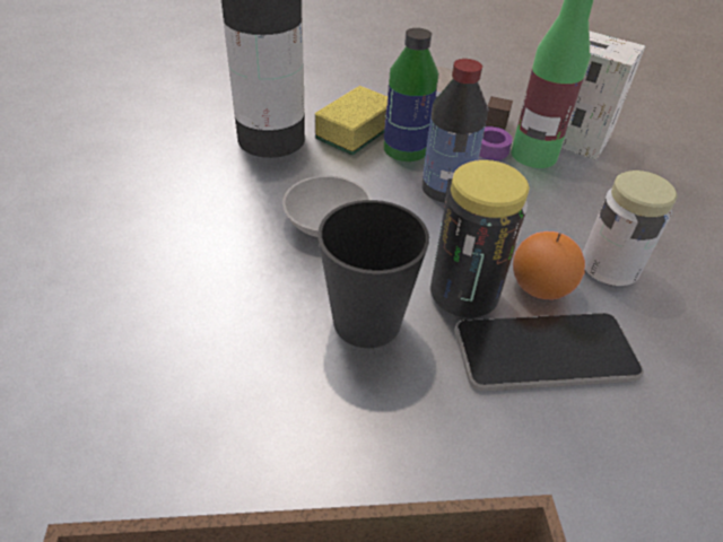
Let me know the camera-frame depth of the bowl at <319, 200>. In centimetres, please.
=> 68.0 centimetres
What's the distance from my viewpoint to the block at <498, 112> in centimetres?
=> 80.4 centimetres
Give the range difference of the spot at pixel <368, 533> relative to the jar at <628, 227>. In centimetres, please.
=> -18.3 centimetres
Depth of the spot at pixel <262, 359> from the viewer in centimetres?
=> 52.8 centimetres
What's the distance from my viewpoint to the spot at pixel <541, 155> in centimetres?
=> 74.5 centimetres
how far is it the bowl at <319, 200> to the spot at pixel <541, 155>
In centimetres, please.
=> 28.7 centimetres
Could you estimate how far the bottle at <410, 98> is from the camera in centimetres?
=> 69.5 centimetres
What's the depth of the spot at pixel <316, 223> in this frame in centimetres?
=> 65.7 centimetres
